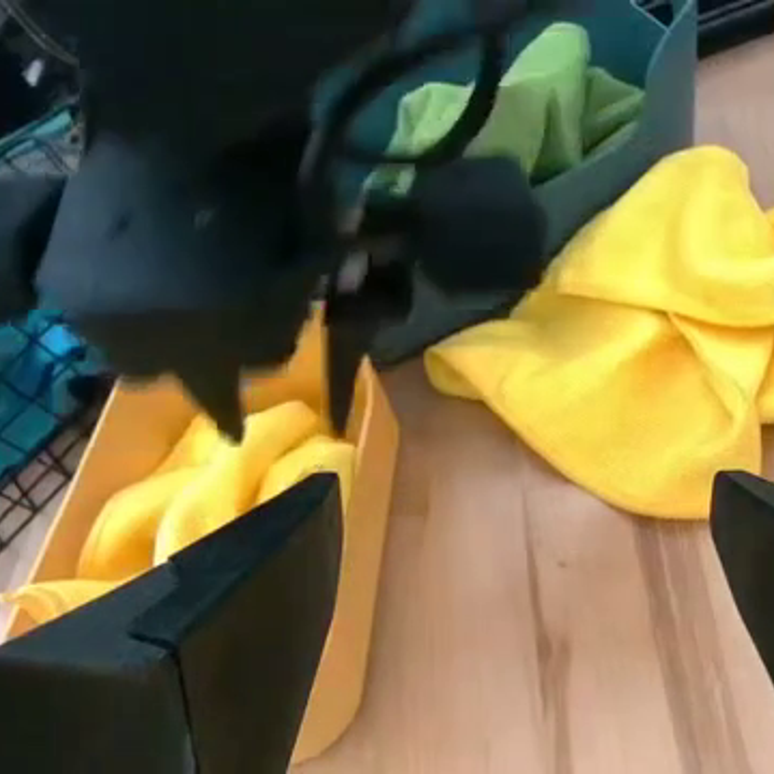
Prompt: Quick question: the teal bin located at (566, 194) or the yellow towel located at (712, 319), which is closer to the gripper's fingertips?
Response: The yellow towel.

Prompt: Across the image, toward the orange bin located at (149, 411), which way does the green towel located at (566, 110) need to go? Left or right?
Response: Left.

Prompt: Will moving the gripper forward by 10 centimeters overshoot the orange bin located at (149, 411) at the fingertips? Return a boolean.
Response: False

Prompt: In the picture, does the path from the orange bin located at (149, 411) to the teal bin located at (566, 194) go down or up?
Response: Up.

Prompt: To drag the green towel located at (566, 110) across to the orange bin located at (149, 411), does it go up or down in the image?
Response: Down.

